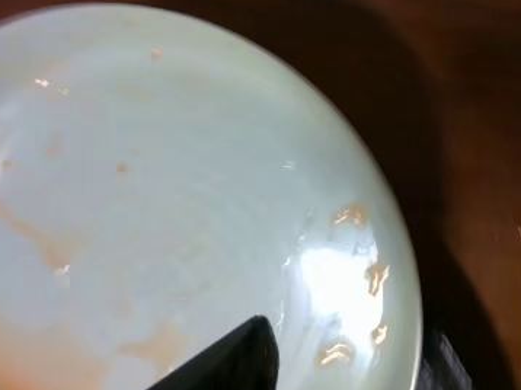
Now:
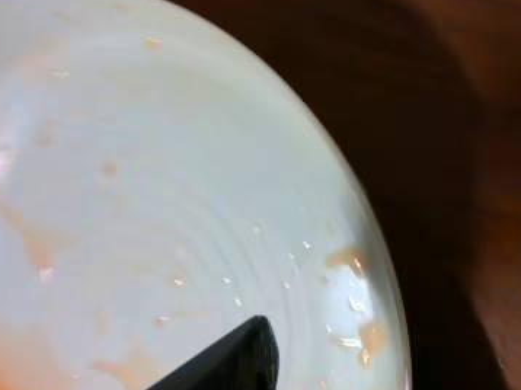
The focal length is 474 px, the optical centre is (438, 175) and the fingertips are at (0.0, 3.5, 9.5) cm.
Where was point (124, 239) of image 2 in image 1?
[138, 234]
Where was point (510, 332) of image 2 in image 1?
[482, 267]
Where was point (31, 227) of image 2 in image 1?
[45, 236]
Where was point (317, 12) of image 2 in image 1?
[287, 19]
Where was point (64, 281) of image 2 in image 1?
[82, 277]
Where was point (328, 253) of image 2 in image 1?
[332, 212]
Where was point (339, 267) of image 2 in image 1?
[343, 221]
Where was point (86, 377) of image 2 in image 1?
[113, 362]
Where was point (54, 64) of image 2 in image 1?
[55, 83]
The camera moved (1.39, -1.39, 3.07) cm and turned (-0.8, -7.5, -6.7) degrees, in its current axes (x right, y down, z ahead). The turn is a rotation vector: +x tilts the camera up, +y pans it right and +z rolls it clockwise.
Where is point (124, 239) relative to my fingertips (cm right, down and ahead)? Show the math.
In image 1: (138, 234)
Lens distortion: small
Corrected for the turn = (138, 234) rotated by (0.8, 7.5, 6.7) degrees = (215, 194)
Parallax in x = 215 - 124 = 91 px
Pixels from centre = 215 - 438 = -223 px
Depth = (focal length · move right - pixels from centre · move ahead) / parallax = (474 · 1.39 - (-223) · 3.07) / 91 = (658.86 - (-684.61)) / 91 = 1343.47 / 91 = 14.8 cm
Right of the camera = (x - centre x) · depth / focal length = (124 - 438) · 14.8 / 474 = -9.8 cm
Down from the camera = (y - centre y) · depth / focal length = (239 - 175) · 14.8 / 474 = 2.0 cm
From the fingertips = (right, down, depth) - fingertips = (-9.8, 2.0, 14.8) - (0.0, 3.5, 9.5) = (-9.8, -1.5, 5.3) cm
Would the fingertips close on that exact spot? no
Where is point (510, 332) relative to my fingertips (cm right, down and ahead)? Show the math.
In image 1: (482, 267)
Lens distortion: small
Corrected for the turn = (482, 267) rotated by (0.8, 7.5, 6.7) degrees = (534, 270)
Parallax in y = 270 - 332 = -62 px
Pixels from centre = 270 - 175 = 95 px
Depth = (focal length · move down - pixels from centre · move ahead) / parallax = (474 · (-1.39) - 95 · 3.07) / (-62) = (-658.86 - 291.65) / (-62) = -950.51 / (-62) = 15.3 cm
Right of the camera = (x - centre x) · depth / focal length = (510 - 438) · 15.3 / 474 = 2.3 cm
Down from the camera = (y - centre y) · depth / focal length = (332 - 175) · 15.3 / 474 = 5.1 cm
From the fingertips = (right, down, depth) - fingertips = (2.3, 5.1, 15.3) - (0.0, 3.5, 9.5) = (2.3, 1.6, 5.8) cm
Would the fingertips close on that exact spot? no
